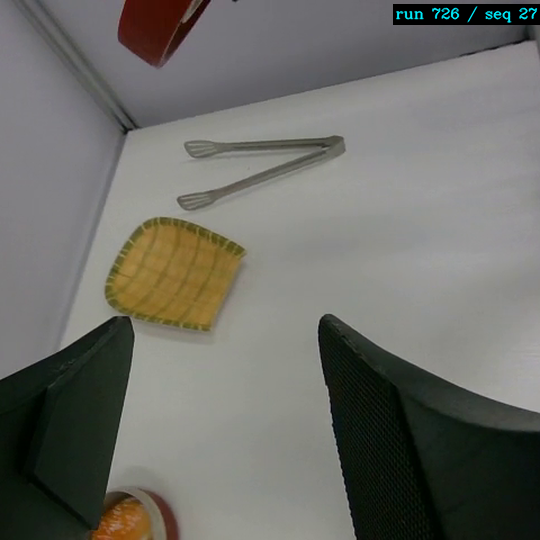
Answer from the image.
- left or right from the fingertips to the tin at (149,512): Left.
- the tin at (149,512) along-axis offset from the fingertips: 23 mm.
